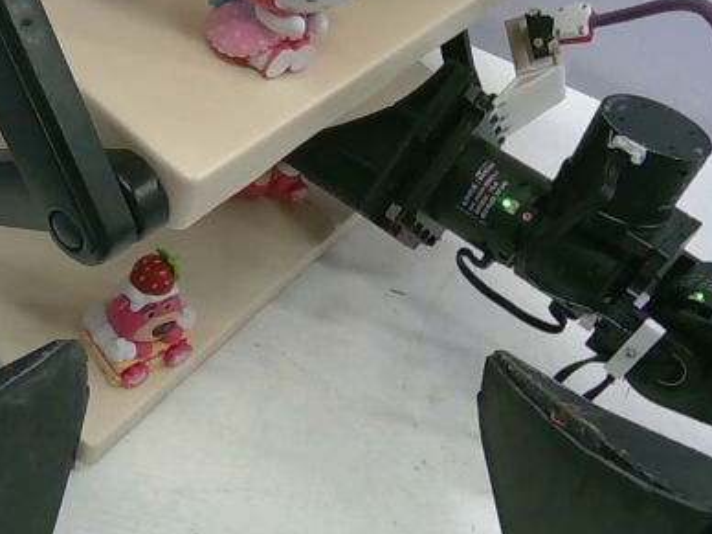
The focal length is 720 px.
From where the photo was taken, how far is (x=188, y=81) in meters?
0.208

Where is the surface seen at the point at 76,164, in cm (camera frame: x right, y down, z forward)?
(-6.8, -2.5, 17.0)

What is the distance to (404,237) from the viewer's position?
1.406 feet

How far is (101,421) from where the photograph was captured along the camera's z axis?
0.349 m

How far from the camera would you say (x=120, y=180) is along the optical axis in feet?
0.603

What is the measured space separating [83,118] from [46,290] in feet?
0.758

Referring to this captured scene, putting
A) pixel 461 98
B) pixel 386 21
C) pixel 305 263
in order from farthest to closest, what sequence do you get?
1. pixel 305 263
2. pixel 461 98
3. pixel 386 21

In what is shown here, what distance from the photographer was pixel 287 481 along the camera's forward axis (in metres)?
0.403

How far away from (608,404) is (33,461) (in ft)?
1.630

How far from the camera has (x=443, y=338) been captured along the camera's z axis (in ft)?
1.685

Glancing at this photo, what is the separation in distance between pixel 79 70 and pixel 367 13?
11.4 cm

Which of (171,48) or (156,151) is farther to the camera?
(171,48)

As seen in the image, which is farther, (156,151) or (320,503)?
(320,503)

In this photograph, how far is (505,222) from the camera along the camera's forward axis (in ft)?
1.299

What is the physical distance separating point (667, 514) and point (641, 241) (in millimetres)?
313

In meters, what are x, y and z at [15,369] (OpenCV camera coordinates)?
(-0.058, 0.018, 0.119)

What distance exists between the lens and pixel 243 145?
0.203 metres

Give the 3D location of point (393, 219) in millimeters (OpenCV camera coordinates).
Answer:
(21, -27, 412)

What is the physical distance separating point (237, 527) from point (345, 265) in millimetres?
203

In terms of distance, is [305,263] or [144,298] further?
[305,263]

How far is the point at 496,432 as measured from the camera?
0.448 feet

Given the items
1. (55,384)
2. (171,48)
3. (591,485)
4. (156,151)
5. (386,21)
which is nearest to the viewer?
(591,485)

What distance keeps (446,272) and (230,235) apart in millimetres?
179
